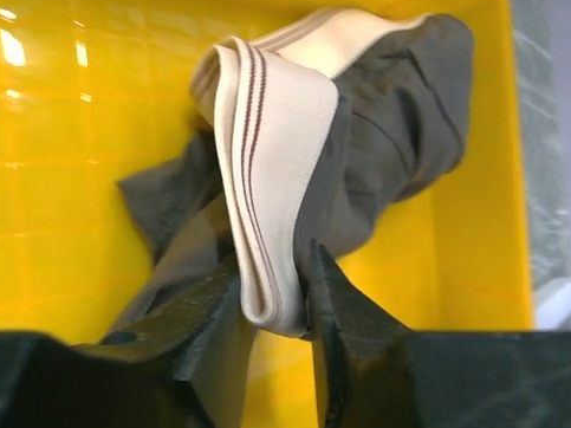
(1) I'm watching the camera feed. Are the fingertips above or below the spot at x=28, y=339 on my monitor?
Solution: The fingertips appear above the spot at x=28, y=339 in the 2D image.
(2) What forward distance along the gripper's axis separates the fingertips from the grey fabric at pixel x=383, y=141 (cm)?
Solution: Only counting the approach direction, the grey fabric at pixel x=383, y=141 is forward of the fingertip plane by 8.5 centimetres.
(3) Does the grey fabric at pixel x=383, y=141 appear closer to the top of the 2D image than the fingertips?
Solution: Yes.
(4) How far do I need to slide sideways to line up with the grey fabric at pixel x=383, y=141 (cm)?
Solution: Relative to the jaws, the side-to-side position of the grey fabric at pixel x=383, y=141 is 4.7 centimetres to the right.
